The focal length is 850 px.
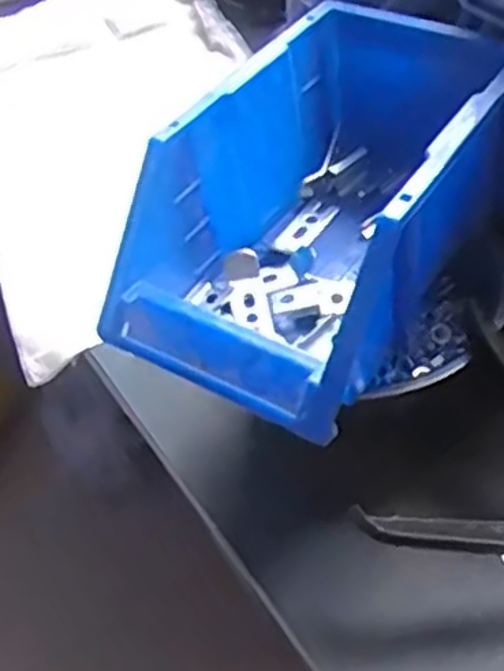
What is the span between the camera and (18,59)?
897mm

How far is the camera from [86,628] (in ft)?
4.309

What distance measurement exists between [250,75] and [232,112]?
1.14 inches

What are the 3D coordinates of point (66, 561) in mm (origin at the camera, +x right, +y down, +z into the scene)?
(-263, 325, 1290)

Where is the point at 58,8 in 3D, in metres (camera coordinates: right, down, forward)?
(-0.216, -0.371, 0.969)

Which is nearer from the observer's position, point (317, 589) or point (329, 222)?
point (317, 589)

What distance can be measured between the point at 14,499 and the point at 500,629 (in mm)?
942

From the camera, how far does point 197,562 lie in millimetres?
1285

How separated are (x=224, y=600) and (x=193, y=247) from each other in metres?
0.899

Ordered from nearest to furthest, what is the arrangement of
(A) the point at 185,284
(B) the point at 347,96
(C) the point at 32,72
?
(A) the point at 185,284, (B) the point at 347,96, (C) the point at 32,72

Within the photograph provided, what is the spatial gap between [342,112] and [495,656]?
14.24 inches

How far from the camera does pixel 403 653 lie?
17.69 inches

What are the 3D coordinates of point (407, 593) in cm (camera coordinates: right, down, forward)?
(8.6, 14.1, 46.4)

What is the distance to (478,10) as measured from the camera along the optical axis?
1.771ft

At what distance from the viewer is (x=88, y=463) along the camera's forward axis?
123.4 centimetres

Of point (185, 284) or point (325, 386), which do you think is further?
point (185, 284)

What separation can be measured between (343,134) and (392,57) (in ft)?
0.210

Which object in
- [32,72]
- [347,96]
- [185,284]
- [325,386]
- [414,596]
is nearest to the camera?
[325,386]

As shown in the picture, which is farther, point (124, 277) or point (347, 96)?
point (347, 96)

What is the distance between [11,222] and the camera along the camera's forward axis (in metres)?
1.033

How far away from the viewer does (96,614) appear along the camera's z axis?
4.296 ft

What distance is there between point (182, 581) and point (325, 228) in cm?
86.2

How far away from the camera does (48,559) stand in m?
1.289
